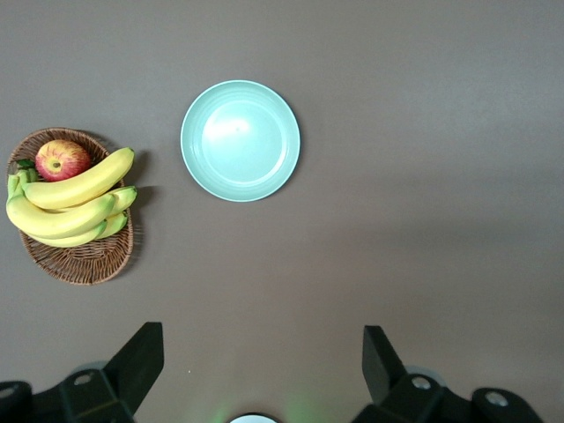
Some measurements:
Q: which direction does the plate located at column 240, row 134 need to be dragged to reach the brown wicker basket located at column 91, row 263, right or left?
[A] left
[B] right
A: [A] left
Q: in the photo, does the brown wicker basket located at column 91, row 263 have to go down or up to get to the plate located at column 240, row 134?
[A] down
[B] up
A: [B] up
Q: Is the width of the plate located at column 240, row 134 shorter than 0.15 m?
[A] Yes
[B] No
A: [B] No
